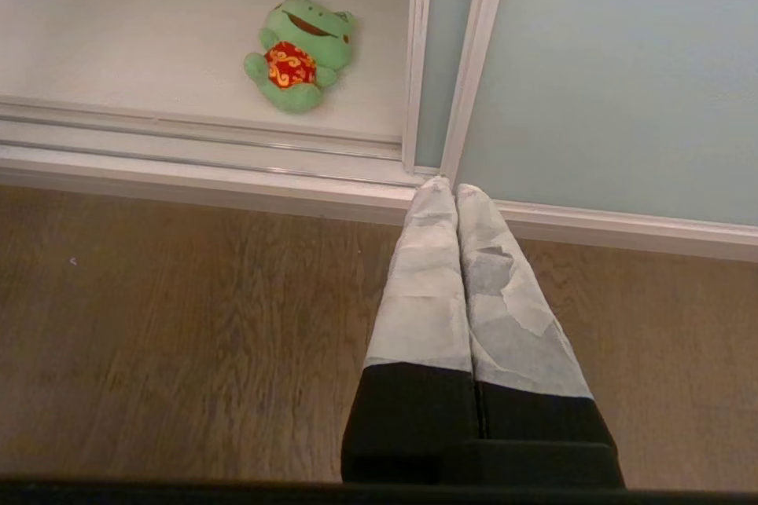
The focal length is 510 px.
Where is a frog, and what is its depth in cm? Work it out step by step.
Position in the image: (305, 36)
Edge pixels: (274, 104), (324, 7)
Size in pixels = sqrt((324 - 274)**2 + (104 - 7)**2) = 109 px
True size ~ 16.0 cm
Distance from the camera = focal length * true size / size in pixels = 510 * 16.0 / 109 = 74.9 cm
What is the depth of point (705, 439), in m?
0.66
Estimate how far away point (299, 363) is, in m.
0.67
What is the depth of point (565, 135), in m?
0.55
